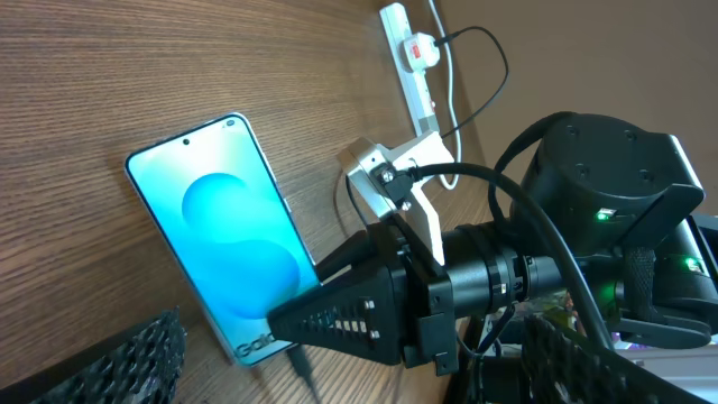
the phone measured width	63 mm
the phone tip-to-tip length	140 mm
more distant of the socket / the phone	the socket
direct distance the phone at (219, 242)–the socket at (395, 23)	461 mm
